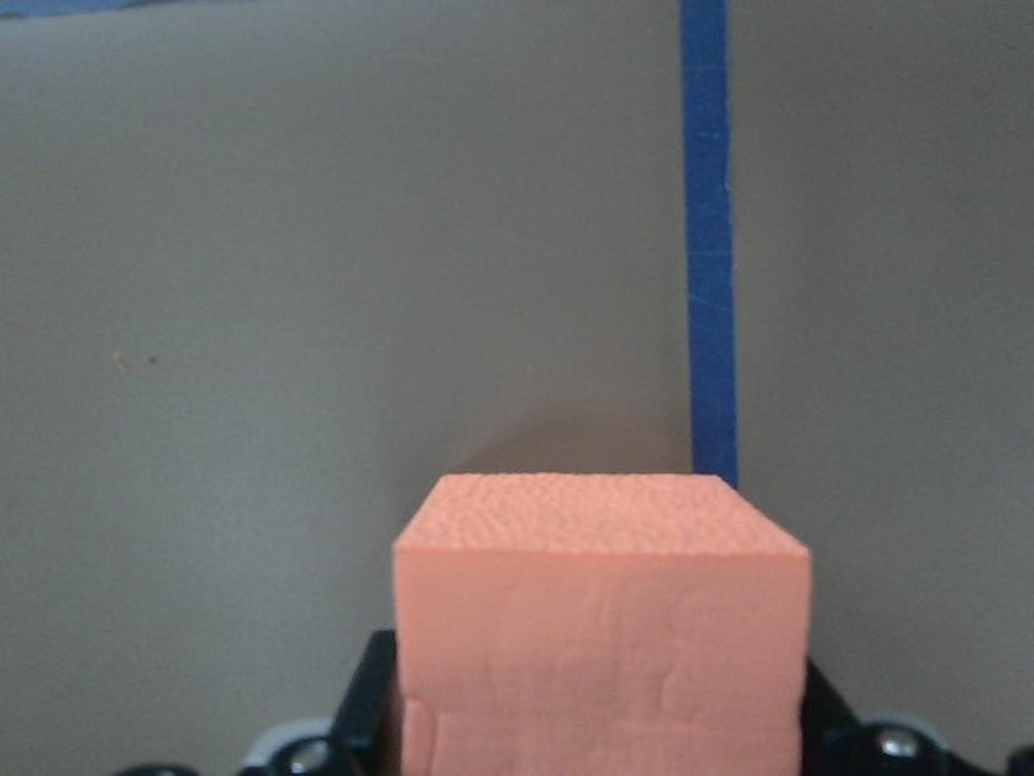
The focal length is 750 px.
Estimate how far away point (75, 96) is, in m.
0.16
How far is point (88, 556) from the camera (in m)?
0.17
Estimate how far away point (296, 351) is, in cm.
16.4
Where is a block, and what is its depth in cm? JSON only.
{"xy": [601, 621], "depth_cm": 10.7}
